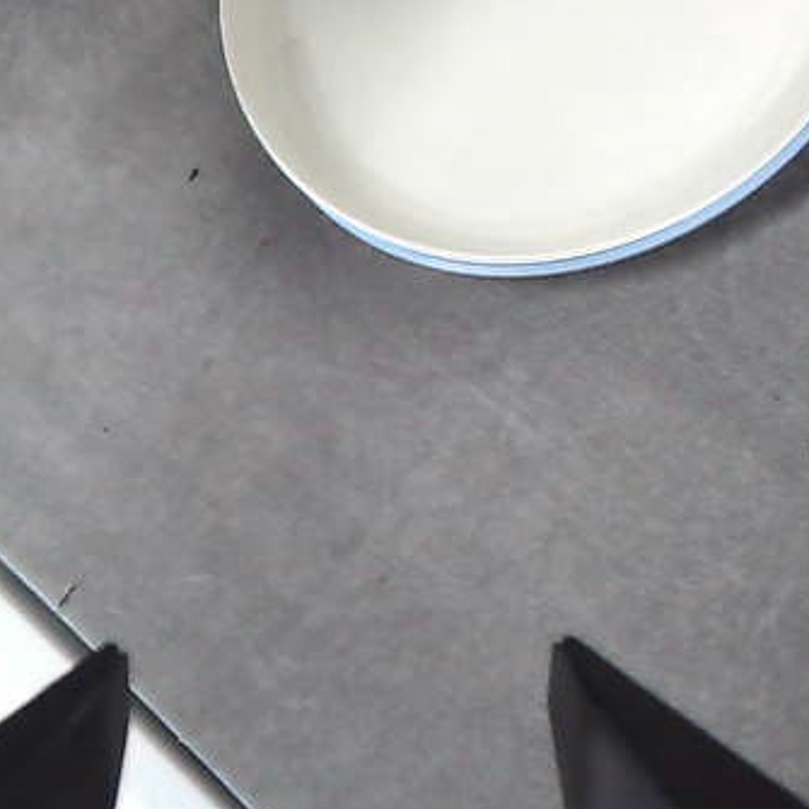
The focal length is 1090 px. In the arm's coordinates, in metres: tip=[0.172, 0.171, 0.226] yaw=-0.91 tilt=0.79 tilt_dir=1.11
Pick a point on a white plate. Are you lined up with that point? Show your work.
White plate: at (559, 37)
Where the gripper would land if lowered straight down: (627, 739)
Error right in the image ≈ -0.004 m
Error up in the image ≈ 0.218 m
Image right, in the arm's axes = (cos(yaw), sin(yaw)) = (cos(-0.91), sin(-0.91)) = (0.614, -0.790)
Image up, in the arm's axes = (-sin(yaw), cos(yaw)) = (0.790, 0.614)
Move = error right × image right + error up × image up = -0.004 × (0.614, -0.790) + 0.218 × (0.790, 0.614) = (0.170, 0.137) m
Target = tip + move = (0.172, 0.171) + (0.170, 0.137) = (0.342, 0.308) m
Length of the move = √(0.170² + 0.137²) = 0.218 m
Lined up (within 0.02 m)? 0.218 ≥ 0.02, so no
